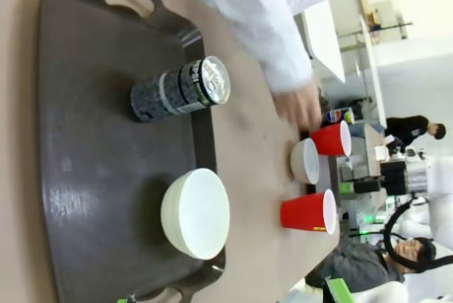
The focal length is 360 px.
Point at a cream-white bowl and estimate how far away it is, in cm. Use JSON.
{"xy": [195, 204], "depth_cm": 42.0}
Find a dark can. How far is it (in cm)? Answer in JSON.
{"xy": [195, 86], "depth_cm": 35.4}
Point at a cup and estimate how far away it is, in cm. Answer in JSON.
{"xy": [311, 211], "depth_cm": 73.3}
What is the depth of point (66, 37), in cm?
34.5
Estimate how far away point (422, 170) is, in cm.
75.4
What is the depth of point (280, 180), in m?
0.81
